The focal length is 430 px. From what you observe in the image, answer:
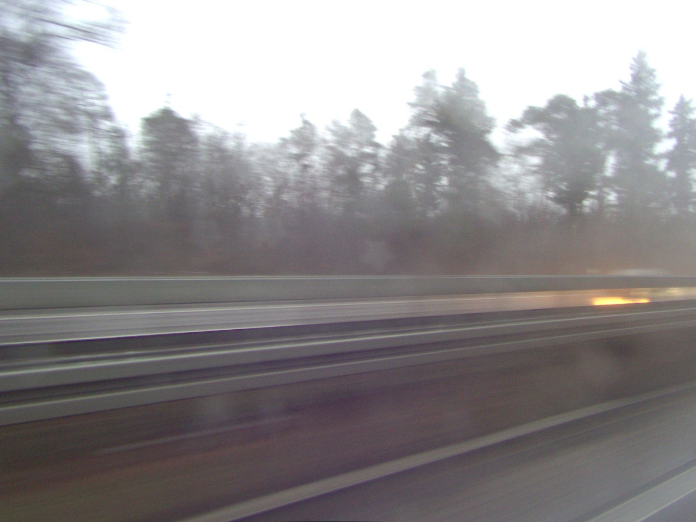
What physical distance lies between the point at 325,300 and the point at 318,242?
28264 millimetres

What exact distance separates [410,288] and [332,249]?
29.5 m

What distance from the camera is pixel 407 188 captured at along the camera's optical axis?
111 ft

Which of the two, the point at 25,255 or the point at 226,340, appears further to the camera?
the point at 226,340

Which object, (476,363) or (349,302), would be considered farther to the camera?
(476,363)

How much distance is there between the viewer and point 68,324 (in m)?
2.95

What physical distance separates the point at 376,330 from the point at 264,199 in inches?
1156

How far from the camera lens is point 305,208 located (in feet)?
116

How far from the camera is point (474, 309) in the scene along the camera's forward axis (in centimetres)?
583

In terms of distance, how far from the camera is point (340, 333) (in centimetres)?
420

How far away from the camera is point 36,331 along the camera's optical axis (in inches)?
112

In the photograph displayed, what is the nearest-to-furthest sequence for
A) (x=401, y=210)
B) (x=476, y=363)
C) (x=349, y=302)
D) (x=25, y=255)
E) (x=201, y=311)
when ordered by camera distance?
(x=25, y=255)
(x=201, y=311)
(x=349, y=302)
(x=476, y=363)
(x=401, y=210)

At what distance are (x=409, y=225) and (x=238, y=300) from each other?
3157 centimetres

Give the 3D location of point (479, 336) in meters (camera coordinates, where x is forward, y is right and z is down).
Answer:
(4.68, 1.41, 0.78)

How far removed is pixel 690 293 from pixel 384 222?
26.5m

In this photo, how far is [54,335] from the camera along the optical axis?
2884 millimetres

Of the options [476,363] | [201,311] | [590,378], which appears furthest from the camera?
[476,363]

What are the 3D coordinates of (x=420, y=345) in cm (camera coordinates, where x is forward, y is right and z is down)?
(419, 70, 79)

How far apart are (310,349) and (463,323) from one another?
6.26 ft

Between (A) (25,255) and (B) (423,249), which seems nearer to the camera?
(A) (25,255)

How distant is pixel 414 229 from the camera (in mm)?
34410

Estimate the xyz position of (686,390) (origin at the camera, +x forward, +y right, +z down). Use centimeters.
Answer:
(518, 398, 147)

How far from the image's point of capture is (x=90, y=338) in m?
3.28
